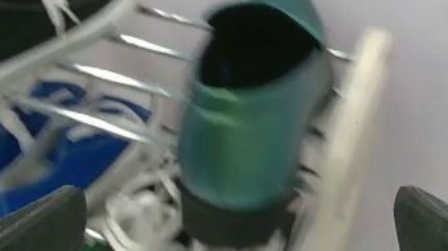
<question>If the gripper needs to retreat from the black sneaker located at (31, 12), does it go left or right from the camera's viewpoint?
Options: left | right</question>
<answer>right</answer>
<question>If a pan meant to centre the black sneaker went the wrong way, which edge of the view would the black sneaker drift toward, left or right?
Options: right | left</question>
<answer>left</answer>
